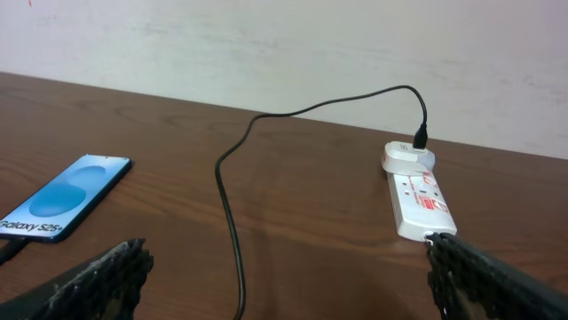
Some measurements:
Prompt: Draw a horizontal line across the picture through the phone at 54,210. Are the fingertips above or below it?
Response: below

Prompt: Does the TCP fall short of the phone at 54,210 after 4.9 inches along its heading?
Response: yes

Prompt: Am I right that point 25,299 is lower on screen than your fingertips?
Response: yes

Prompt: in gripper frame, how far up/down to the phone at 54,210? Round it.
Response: 5 inches down

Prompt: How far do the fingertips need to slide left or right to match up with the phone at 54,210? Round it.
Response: 10 inches left

